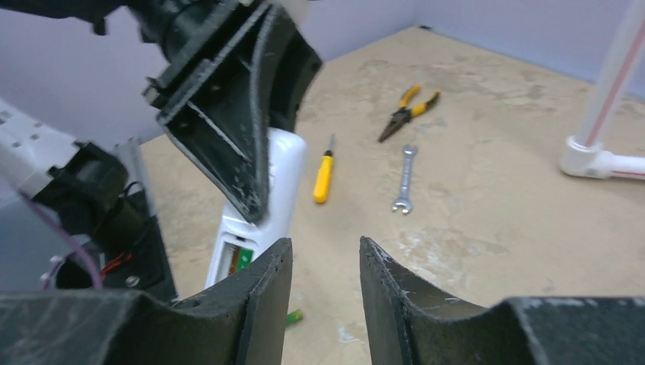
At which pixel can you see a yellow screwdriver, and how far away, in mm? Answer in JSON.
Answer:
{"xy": [325, 175], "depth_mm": 474}

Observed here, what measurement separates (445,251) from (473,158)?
6.47 inches

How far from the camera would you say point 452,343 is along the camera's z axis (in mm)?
45

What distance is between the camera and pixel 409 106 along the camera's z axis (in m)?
0.584

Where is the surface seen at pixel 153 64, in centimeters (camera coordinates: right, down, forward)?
(-33.3, -23.3, 62.2)

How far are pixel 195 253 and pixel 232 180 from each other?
28.6cm

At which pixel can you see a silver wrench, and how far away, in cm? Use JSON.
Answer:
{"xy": [405, 179], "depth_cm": 45.8}

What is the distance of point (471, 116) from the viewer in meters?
0.535

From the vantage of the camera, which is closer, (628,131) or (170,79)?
(170,79)

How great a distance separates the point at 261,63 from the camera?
183mm

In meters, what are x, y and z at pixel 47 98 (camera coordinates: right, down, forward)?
(-0.492, -0.155, 0.571)

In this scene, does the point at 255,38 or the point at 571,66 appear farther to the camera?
the point at 571,66

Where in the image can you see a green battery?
(242, 258)

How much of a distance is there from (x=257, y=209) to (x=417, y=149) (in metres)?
0.367

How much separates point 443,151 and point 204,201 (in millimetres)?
369

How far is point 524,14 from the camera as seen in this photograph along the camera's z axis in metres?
0.620

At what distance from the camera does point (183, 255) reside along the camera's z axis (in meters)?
0.436

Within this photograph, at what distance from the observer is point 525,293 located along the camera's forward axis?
0.323 metres

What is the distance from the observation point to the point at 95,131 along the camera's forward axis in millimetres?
639

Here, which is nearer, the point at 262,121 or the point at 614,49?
the point at 262,121
